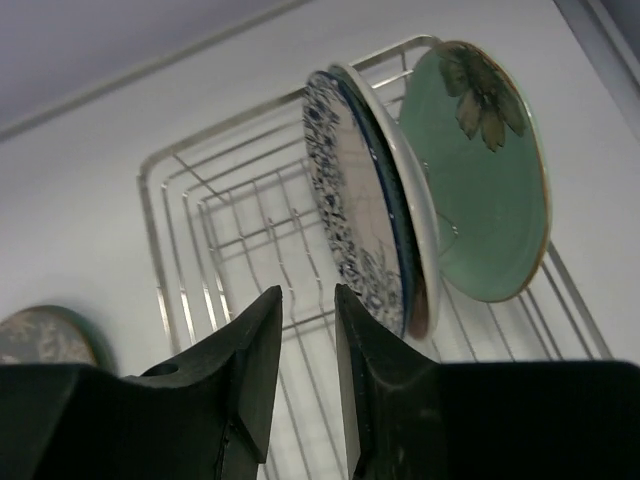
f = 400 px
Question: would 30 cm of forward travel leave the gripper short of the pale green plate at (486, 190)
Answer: no

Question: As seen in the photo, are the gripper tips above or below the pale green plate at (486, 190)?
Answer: below

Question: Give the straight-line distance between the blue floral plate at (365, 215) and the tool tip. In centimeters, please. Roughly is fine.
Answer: approximately 18 cm

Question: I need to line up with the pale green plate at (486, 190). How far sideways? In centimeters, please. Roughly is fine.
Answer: right: 12 cm

